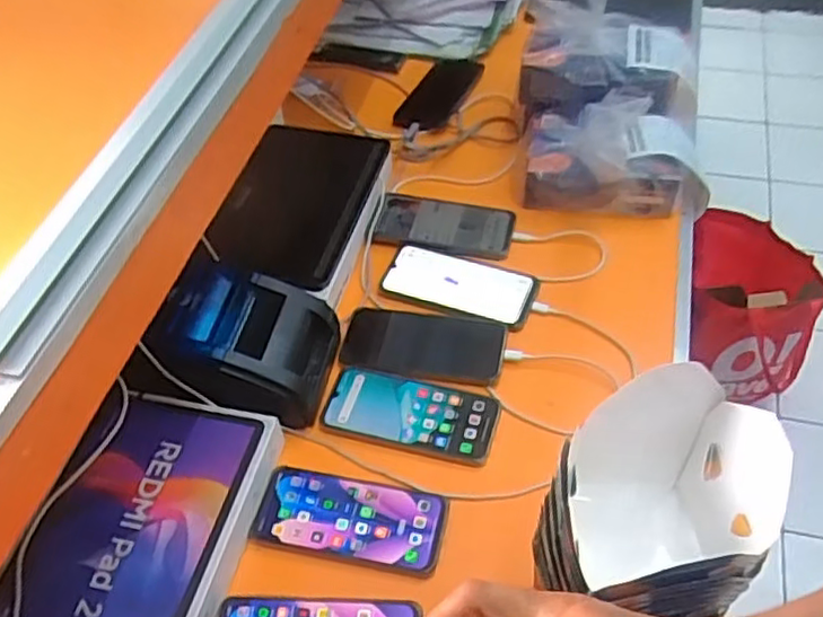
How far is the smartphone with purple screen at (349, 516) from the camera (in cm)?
63.9
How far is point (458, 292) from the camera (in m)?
0.791
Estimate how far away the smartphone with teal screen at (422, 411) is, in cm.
69.6
